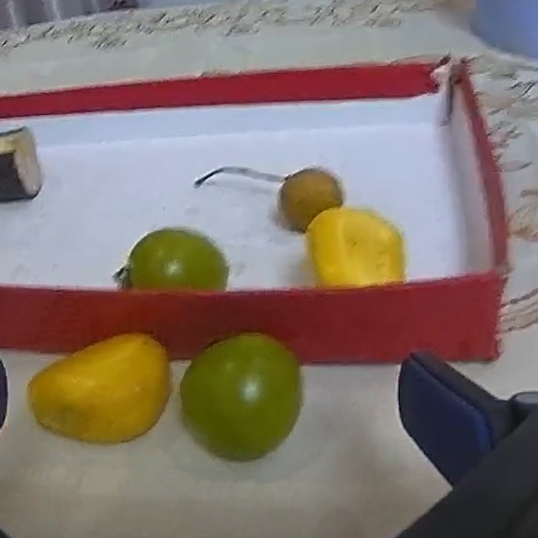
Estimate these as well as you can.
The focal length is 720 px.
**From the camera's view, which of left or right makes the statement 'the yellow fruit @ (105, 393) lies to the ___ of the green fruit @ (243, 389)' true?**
Left

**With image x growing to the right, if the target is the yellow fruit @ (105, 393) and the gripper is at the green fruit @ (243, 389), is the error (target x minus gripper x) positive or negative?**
Negative

